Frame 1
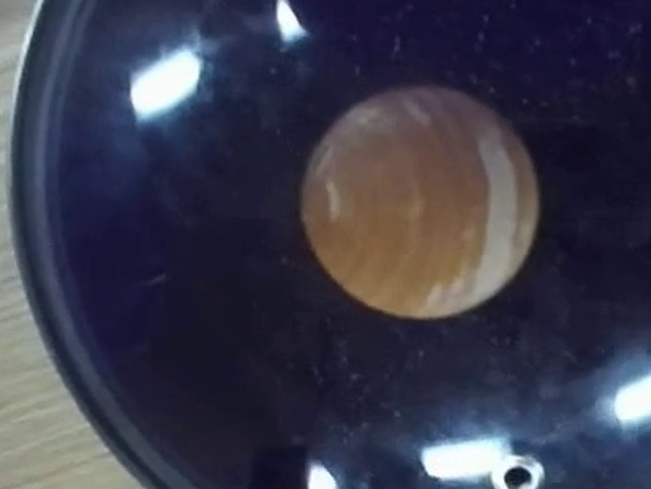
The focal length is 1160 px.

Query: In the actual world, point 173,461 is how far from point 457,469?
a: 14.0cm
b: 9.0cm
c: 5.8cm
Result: c
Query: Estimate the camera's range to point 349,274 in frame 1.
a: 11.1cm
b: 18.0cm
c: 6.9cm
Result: b
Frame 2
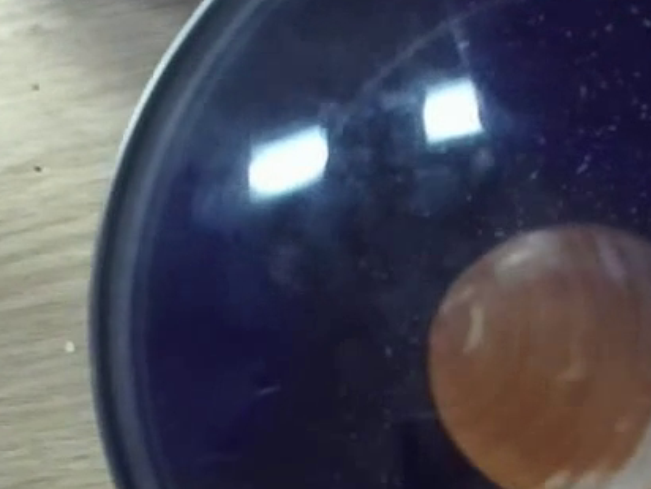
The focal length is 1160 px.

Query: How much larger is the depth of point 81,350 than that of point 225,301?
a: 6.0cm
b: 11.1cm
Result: b
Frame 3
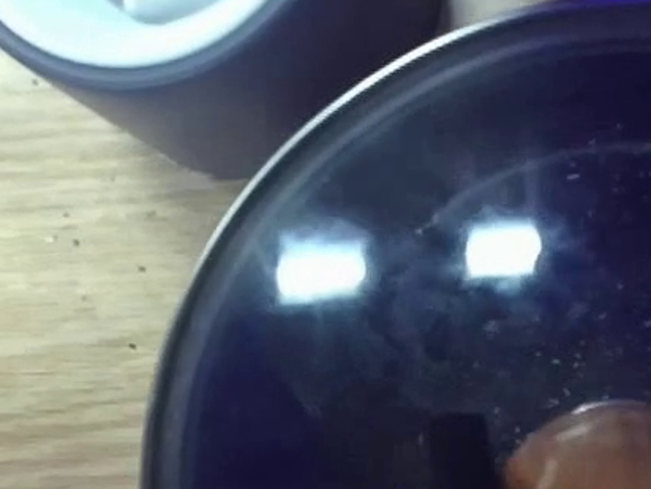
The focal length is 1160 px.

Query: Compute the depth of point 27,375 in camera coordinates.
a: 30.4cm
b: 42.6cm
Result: a
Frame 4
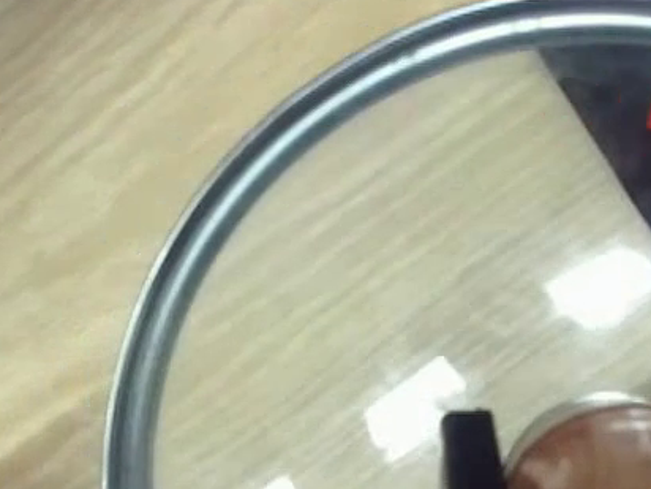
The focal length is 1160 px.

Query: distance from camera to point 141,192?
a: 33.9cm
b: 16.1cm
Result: a
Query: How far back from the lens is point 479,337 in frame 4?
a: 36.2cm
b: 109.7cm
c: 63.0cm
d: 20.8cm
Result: a
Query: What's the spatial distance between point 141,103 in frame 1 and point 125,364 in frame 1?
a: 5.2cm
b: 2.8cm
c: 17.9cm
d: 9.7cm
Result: a
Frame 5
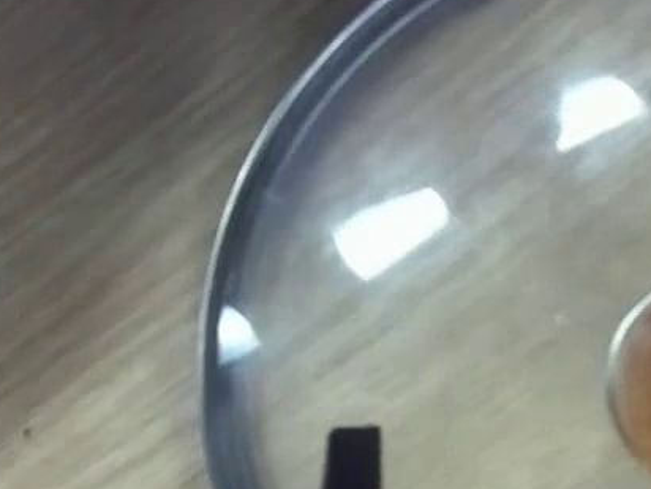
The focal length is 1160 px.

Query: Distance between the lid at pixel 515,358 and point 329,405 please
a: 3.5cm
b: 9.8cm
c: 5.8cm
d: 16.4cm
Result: a
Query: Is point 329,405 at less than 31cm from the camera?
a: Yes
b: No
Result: a
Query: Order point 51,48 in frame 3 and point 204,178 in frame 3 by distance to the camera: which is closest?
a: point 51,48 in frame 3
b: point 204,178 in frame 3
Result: a
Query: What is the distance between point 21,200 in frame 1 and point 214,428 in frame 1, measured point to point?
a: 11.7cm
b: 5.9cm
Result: b
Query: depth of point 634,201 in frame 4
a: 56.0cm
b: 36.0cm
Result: b
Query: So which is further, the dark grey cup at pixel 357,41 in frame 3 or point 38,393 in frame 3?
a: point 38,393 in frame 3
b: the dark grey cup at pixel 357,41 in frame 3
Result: a
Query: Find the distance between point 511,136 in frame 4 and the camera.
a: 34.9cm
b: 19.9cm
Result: a
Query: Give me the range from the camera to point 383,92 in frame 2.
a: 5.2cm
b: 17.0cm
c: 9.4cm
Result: b
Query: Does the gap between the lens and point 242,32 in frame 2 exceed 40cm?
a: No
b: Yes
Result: a
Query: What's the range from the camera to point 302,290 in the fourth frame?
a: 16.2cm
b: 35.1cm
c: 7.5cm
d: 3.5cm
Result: b
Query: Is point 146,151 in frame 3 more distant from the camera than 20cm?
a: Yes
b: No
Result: a
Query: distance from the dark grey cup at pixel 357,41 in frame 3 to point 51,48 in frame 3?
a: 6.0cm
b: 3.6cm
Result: a
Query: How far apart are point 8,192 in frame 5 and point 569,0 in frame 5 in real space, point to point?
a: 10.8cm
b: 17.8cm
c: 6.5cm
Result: a
